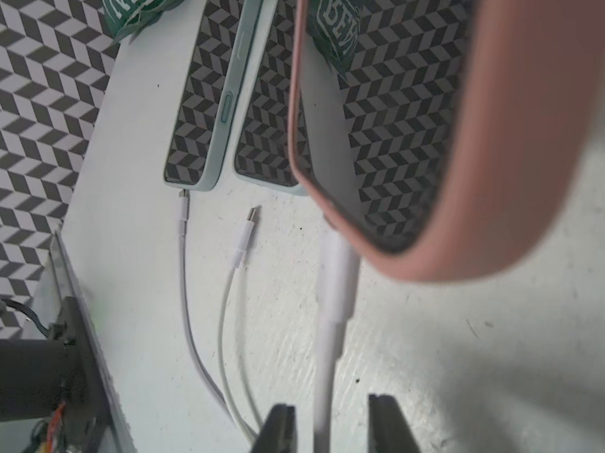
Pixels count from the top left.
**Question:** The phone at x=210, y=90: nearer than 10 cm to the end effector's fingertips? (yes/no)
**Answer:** no

